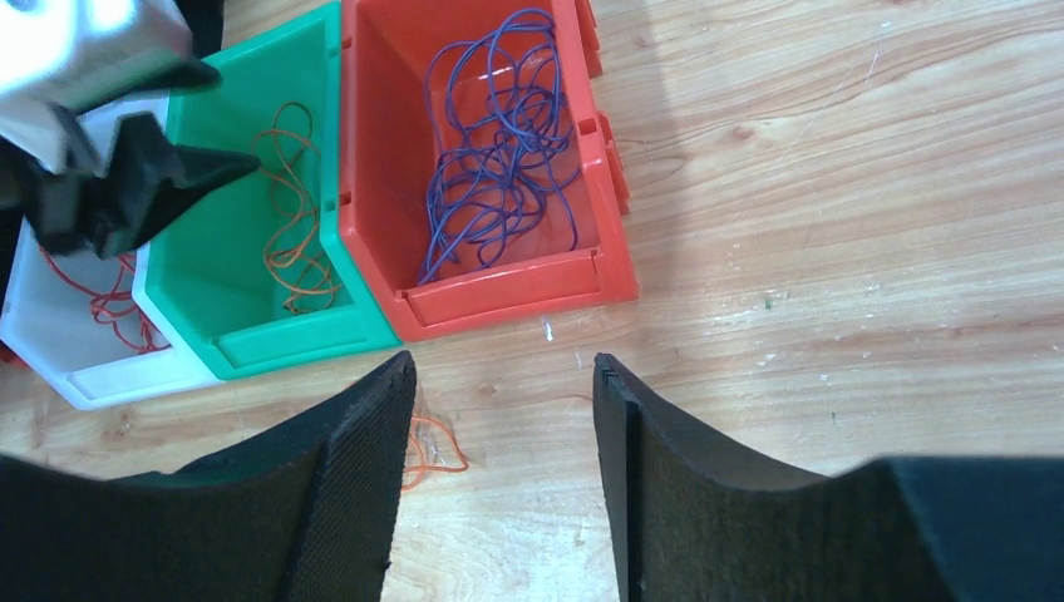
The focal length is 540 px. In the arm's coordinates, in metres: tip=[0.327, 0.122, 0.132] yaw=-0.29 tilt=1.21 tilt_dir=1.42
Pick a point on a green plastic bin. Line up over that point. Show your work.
Green plastic bin: pixel (216, 294)
Where the gripper would land: (605, 414)
Offset right in the image ≈ -0.210 m
Offset up in the image ≈ 0.070 m
Image right, in the arm's axes = (cos(yaw), sin(yaw)) = (cos(-0.29), sin(-0.29)) = (0.958, -0.286)
Image up, in the arm's axes = (-sin(yaw), cos(yaw)) = (0.286, 0.958)
Move = offset right × image right + offset up × image up = -0.210 × (0.958, -0.286) + 0.070 × (0.286, 0.958) = (-0.181, 0.127) m
New position = tip + move = (0.327, 0.122) + (-0.181, 0.127) = (0.146, 0.249) m
Length of the move = √((-0.181)² + 0.127²) = 0.221 m
Lined up already (within 0.02 m)? 0.221 ≥ 0.02, so no
